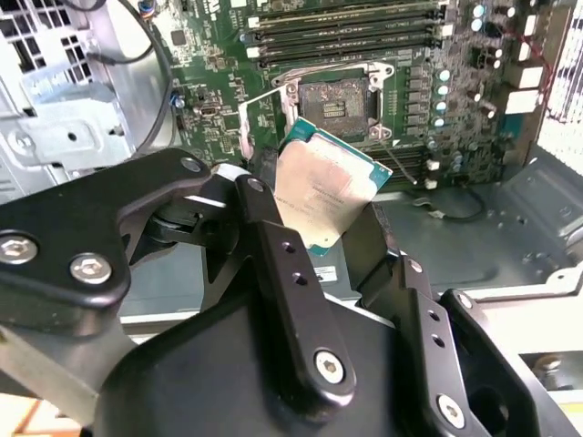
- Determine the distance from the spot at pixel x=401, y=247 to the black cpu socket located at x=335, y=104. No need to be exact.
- 14 centimetres or so.
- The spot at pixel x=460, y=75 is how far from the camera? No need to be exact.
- Around 30 centimetres.
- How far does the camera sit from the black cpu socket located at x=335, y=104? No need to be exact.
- Maybe 31 centimetres.
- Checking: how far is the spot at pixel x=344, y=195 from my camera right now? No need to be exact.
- Its depth is about 15 centimetres.
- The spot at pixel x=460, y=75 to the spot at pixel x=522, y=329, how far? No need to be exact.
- It's about 21 centimetres.
